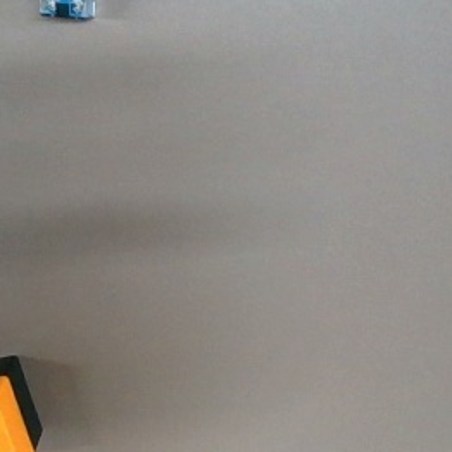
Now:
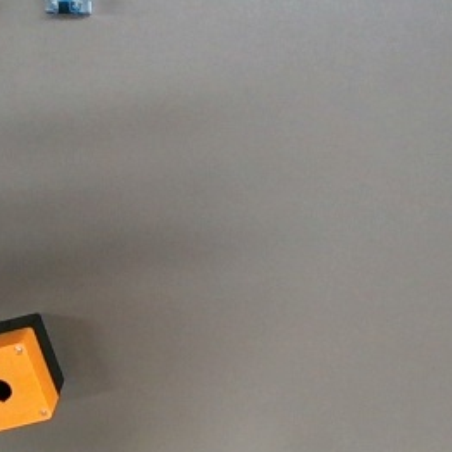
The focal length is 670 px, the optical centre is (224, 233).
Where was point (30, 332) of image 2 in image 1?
[4, 381]
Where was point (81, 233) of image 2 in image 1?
[70, 270]
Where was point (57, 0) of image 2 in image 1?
[55, 1]
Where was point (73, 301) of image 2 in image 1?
[56, 344]
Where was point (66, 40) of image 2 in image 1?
[63, 46]
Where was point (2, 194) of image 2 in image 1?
out of view
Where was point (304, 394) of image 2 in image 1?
out of view
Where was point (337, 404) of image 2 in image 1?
out of view
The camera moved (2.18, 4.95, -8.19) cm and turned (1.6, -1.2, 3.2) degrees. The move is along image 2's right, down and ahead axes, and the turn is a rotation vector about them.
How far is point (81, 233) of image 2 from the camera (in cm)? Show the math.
In image 1: (70, 270)
Lens distortion: small
With the camera's turn undone = (70, 270) rotated by (-1.6, 1.2, -3.2) degrees = (87, 297)
Shift in y = 297 - 233 = 64 px
Pixels from centre = 297 - 233 = 64 px
Depth = (focal length * move down - pixels from centre * move ahead) / shift = (670 * 4.95 - 64 * (-8.19)) / 64 = (3316.5 - (-524.16)) / 64 = 3840.66 / 64 = 60.0 cm
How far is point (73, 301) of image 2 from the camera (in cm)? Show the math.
In image 1: (56, 344)
Lens distortion: small
With the camera's turn undone = (56, 344) rotated by (-1.6, 1.2, -3.2) degrees = (77, 372)
Shift in y = 372 - 301 = 71 px
Pixels from centre = 372 - 233 = 139 px
Depth = (focal length * move down - pixels from centre * move ahead) / shift = (670 * 4.95 - 139 * (-8.19)) / 71 = (3316.5 - (-1138.41)) / 71 = 4454.91 / 71 = 62.7 cm
